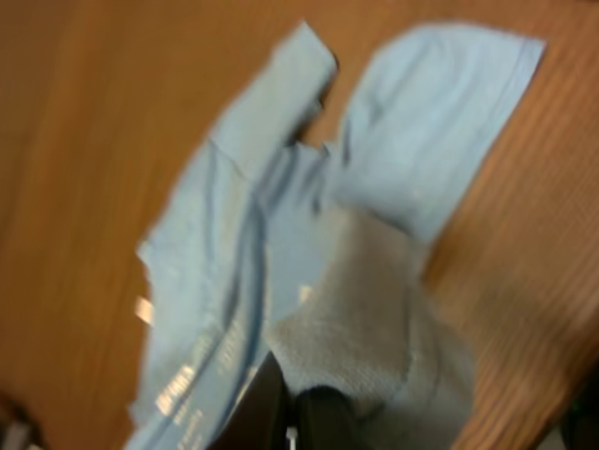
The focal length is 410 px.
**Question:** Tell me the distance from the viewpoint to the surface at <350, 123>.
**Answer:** 40.0 cm.

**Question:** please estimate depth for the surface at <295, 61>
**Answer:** 42.1 cm.

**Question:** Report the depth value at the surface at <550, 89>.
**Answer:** 32.8 cm.

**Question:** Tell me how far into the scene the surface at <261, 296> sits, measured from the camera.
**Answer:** 44.9 cm.

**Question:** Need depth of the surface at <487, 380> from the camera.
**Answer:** 35.6 cm.

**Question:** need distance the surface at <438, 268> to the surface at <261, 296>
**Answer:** 19.1 cm.

